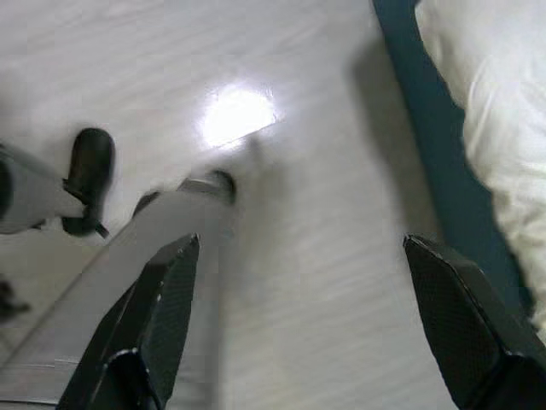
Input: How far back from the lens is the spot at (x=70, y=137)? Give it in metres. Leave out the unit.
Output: 0.641
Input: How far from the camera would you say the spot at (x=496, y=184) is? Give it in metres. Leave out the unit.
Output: 0.292
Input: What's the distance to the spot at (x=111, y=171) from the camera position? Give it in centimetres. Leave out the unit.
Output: 64.6
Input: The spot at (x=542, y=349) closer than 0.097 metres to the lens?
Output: Yep
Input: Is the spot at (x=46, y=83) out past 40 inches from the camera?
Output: Nope
